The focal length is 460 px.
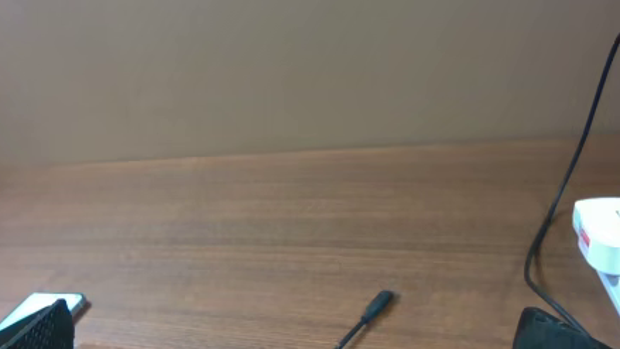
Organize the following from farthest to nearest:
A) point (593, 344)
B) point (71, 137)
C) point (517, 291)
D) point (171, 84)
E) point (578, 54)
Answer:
point (71, 137) > point (171, 84) > point (578, 54) > point (517, 291) > point (593, 344)

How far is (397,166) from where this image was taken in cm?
57.8

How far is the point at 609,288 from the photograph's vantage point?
0.334 metres

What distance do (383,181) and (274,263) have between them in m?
0.179

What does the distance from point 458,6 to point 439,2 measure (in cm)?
2.2

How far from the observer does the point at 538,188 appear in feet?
1.567

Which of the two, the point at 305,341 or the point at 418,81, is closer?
the point at 305,341

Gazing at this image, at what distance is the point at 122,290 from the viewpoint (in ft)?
1.442

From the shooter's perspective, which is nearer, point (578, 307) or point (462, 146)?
point (578, 307)

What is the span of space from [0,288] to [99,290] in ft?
0.419

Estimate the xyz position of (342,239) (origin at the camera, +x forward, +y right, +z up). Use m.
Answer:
(0.455, 0.032, -0.064)

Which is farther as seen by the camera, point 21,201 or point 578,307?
point 21,201

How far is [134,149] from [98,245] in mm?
259

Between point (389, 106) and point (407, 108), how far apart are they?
0.024 meters

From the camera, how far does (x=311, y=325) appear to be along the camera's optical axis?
35.8 cm

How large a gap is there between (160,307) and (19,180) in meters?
0.530

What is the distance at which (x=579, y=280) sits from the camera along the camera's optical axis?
0.354 m

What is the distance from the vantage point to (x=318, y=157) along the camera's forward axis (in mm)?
640

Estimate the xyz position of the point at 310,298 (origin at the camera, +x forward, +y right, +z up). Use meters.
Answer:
(0.386, 0.000, -0.104)

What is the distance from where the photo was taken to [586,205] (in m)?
0.390

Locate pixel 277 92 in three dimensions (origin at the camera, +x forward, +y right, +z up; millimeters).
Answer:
(640, -46, 115)

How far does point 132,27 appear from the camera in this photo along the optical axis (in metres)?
0.643

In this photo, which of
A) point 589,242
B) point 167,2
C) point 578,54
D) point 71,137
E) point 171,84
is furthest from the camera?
point 71,137
